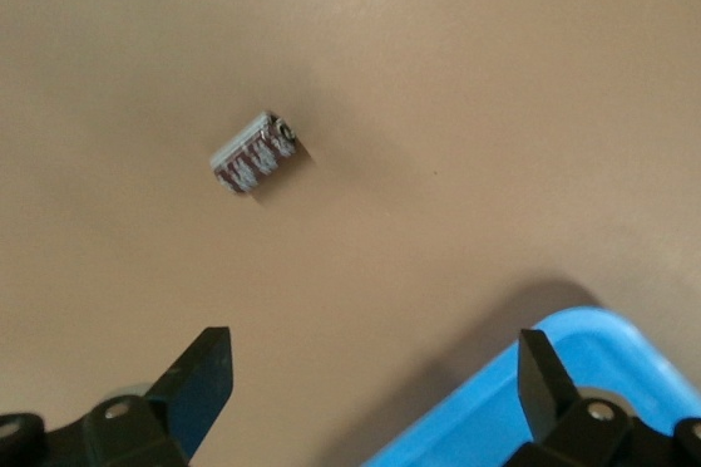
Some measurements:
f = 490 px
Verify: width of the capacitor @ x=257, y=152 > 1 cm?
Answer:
Yes
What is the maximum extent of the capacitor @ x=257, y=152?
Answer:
5.2 cm
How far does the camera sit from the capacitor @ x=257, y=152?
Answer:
28.1 cm
